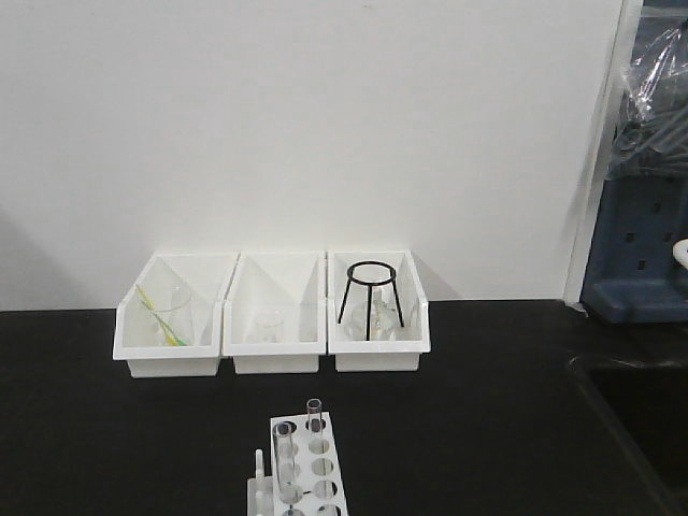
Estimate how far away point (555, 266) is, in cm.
101.9
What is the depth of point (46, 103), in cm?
85.4
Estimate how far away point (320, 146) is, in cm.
90.1
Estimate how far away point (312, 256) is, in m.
0.974
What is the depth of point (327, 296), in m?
0.836
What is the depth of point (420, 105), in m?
0.880
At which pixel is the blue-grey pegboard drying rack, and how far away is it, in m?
(632, 276), 0.999 m
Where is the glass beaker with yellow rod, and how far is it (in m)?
(171, 310), 0.981 m
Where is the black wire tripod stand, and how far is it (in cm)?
(391, 280), 98.7 cm
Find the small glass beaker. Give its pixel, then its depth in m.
(270, 323), 0.946 m
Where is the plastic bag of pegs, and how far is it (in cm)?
(651, 125), 82.0 cm
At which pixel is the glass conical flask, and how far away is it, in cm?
(383, 326), 91.6 cm
